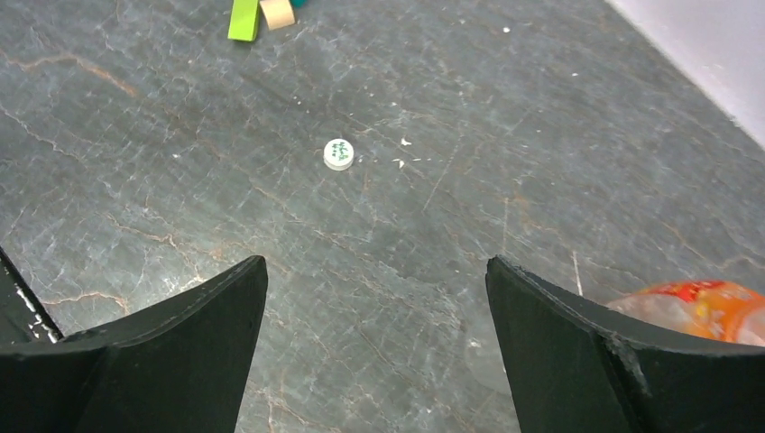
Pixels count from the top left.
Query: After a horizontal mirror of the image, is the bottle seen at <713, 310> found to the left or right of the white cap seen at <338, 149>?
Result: left
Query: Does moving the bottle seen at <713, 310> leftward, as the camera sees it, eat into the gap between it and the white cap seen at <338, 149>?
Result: yes
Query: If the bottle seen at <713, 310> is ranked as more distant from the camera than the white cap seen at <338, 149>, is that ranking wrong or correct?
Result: wrong
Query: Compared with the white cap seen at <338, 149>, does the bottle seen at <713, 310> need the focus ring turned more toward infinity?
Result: no
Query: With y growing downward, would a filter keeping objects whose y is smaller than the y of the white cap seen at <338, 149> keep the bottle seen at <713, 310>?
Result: no
